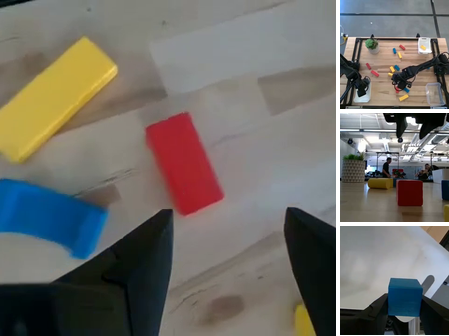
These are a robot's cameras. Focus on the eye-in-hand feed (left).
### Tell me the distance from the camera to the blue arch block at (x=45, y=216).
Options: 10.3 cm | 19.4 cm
19.4 cm

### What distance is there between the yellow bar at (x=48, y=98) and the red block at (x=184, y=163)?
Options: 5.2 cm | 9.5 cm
9.5 cm

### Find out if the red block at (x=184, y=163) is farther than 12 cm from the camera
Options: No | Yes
Yes

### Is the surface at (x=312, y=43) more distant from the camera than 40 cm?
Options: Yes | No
No

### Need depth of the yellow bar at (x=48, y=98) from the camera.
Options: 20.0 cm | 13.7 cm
20.0 cm

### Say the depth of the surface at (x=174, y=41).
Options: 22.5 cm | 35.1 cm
22.5 cm

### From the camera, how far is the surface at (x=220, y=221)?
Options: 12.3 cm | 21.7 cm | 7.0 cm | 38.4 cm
21.7 cm

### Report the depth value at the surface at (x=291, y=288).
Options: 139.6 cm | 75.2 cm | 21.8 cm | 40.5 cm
21.8 cm

